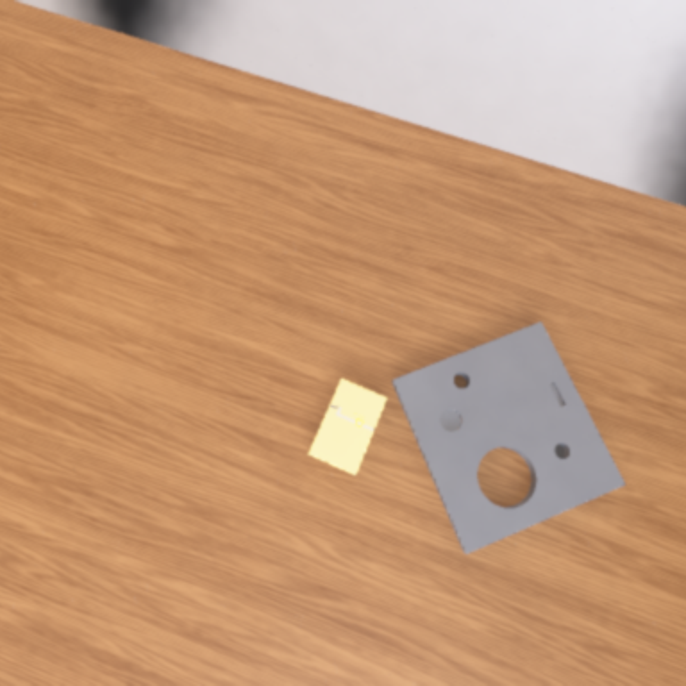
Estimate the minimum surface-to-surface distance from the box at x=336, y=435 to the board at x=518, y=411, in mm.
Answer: 11 millimetres
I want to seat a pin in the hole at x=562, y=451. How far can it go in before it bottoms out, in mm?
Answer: 10 millimetres
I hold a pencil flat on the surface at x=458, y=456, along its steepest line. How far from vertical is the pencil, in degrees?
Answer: 90 degrees
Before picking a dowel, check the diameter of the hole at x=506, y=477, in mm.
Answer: 49 millimetres
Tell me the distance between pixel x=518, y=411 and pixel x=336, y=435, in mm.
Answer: 158 millimetres
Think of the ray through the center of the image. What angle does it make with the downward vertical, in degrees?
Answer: 14 degrees
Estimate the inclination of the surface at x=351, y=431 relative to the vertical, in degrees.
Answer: 90 degrees
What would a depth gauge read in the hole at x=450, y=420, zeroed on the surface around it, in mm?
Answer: 3 millimetres
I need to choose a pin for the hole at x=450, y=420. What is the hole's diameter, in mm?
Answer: 19 millimetres
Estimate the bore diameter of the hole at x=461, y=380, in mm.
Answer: 15 millimetres
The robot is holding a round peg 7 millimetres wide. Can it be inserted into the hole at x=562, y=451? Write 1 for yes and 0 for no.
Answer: 1
